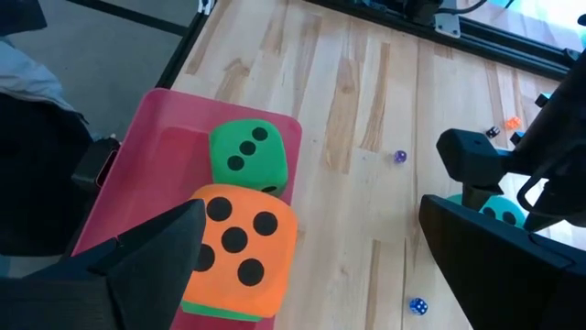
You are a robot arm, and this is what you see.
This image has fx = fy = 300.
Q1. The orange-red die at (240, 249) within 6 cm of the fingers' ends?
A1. No.

